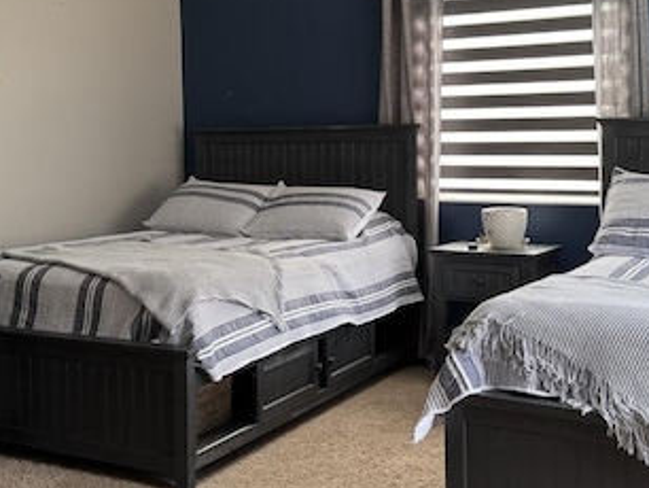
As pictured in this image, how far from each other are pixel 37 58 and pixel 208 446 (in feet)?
7.76

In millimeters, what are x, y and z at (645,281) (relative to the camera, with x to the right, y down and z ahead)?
(1057, 120, 3165)

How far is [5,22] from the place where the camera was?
4.68 metres

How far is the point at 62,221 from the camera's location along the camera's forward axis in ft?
16.8

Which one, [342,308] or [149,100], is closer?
[342,308]

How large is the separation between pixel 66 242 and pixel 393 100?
1.87 metres

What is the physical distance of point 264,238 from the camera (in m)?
4.83

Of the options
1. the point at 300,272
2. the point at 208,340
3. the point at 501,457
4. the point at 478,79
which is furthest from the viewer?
the point at 478,79

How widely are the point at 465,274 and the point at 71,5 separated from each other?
2.52 meters

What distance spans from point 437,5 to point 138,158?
1967mm

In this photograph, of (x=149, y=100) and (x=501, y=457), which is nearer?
(x=501, y=457)

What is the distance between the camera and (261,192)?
204 inches

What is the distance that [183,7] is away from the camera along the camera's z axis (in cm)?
590

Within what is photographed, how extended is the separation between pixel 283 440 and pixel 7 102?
2.17 metres

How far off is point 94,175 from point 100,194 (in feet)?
0.39

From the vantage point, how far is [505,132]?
16.3 ft

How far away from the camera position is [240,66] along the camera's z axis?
227 inches

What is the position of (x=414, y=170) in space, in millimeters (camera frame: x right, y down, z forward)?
(483, -394, 5120)

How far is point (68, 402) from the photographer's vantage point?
3739 millimetres

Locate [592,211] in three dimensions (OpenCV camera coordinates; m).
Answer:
(1.34, -0.17, 4.79)

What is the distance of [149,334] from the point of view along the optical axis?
354 centimetres

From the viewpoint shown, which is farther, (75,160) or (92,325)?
(75,160)

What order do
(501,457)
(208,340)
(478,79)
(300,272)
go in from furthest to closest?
(478,79) > (300,272) > (208,340) > (501,457)
